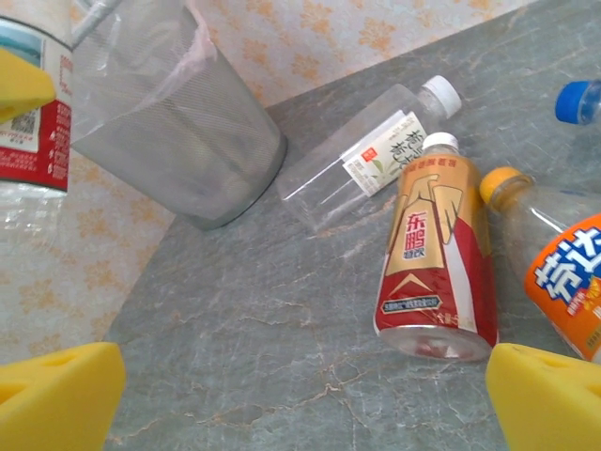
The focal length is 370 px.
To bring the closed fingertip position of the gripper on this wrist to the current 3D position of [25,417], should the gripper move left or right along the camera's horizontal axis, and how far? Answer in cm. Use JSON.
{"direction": "left", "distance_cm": 4.8}

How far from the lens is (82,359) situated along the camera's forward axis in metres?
0.079

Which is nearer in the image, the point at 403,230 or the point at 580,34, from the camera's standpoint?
the point at 403,230

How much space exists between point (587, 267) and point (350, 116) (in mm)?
387

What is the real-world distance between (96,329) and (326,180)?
20.91 inches

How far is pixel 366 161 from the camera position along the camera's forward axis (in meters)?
0.354

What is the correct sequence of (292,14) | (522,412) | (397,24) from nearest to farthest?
1. (522,412)
2. (397,24)
3. (292,14)

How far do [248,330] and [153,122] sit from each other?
0.257 m

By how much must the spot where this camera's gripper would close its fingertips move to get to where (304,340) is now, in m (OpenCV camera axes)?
(0.000, 0.072, 0.239)

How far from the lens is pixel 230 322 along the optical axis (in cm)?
40.9

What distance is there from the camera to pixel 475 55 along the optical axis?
42.5cm

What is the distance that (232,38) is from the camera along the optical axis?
63.5 centimetres

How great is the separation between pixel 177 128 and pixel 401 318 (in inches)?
13.57

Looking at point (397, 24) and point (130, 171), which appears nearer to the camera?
point (130, 171)

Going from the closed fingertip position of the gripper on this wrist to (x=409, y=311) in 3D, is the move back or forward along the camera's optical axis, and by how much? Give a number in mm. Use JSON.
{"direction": "forward", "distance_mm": 124}

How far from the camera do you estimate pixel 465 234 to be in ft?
0.765

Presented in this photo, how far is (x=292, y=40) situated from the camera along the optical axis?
0.592 metres

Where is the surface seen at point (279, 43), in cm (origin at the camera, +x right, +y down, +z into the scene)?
(-4.1, -29.7, 60.7)

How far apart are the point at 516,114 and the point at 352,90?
10.49 inches

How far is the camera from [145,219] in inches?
28.27

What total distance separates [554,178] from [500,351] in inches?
9.75

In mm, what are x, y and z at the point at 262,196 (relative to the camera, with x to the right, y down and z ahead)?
(-60, -37, 530)

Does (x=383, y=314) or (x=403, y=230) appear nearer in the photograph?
(x=383, y=314)

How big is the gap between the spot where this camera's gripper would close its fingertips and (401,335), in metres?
0.147

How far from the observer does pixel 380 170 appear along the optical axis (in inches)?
14.26

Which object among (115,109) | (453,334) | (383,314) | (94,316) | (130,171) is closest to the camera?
(453,334)

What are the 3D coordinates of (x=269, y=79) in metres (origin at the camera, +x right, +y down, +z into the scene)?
(-0.065, -0.265, 0.680)
